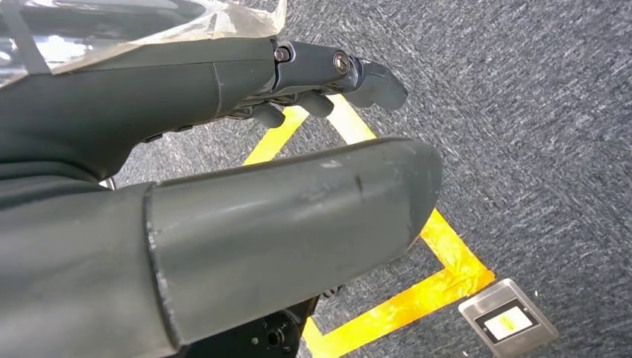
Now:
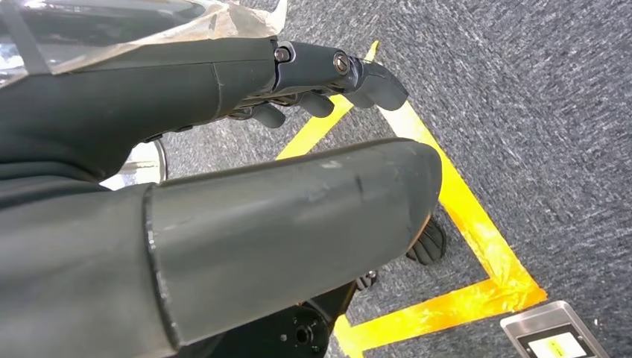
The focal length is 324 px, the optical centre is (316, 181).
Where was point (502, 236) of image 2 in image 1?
[451, 226]
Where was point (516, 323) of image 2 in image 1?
[472, 306]
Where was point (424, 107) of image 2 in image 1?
[370, 116]
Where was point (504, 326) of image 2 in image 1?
[462, 310]
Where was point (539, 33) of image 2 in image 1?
[461, 45]
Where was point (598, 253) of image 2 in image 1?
[531, 232]
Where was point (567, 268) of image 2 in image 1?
[508, 249]
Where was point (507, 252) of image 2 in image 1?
[456, 241]
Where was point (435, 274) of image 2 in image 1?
[396, 271]
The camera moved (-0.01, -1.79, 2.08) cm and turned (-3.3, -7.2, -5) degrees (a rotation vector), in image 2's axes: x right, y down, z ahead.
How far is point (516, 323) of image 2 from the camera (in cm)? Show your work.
Same point in image 1: (472, 306)
Lens distortion: small
Without the rotation = (472, 306) rotated by (3.3, 7.2, 5) degrees = (510, 308)
Shift in y = 308 - 323 = -15 px
Pixels from centre = 308 - 181 = 127 px
Depth = (focal length * move down - pixels from centre * move ahead) / shift = (324 * (-1.79) - 127 * 2.08) / (-15) = (-579.96 - 264.16) / (-15) = -844.12 / (-15) = 56.3 cm
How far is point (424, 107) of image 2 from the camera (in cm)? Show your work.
Same point in image 1: (370, 116)
Lens distortion: small
Without the rotation = (370, 116) rotated by (3.3, 7.2, 5) degrees = (421, 101)
Shift in y = 101 - 107 = -6 px, too small to triangulate
Depth by eye ~ 62.6 cm
